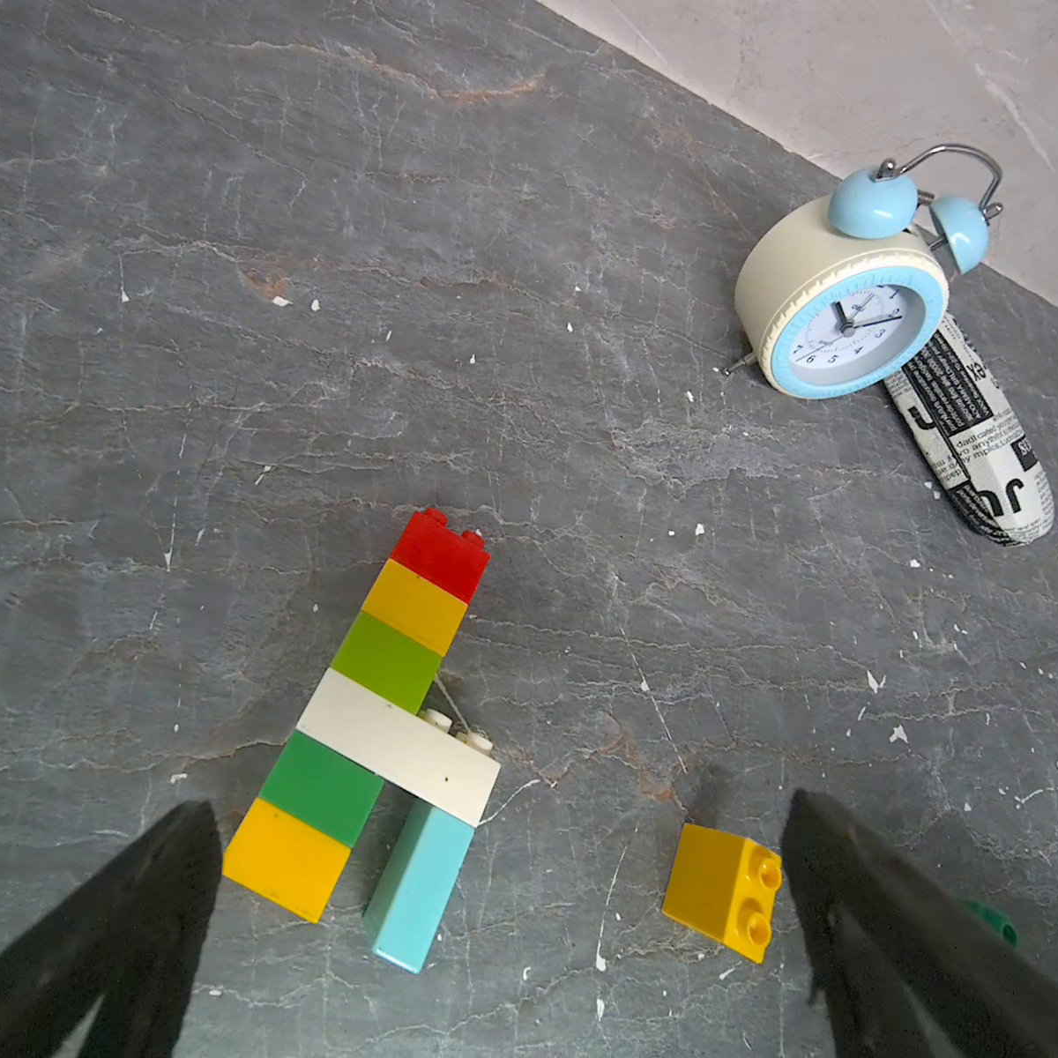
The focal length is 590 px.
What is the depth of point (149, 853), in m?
0.080
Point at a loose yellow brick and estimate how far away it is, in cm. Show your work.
Position in the image: (723, 892)
Edges: (670, 879), (773, 906)
Size in the image = sqrt((773 - 670)**2 + (906 - 879)**2) = 106 px
True size ~ 3.8 cm
Distance = focal length * true size / size in the image = 590 * 3.8 / 106 = 21.2 cm
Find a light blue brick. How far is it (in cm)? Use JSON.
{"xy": [420, 885], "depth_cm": 17.6}
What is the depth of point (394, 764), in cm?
18.4
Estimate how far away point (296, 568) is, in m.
0.224
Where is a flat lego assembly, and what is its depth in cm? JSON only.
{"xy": [393, 696], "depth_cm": 19.1}
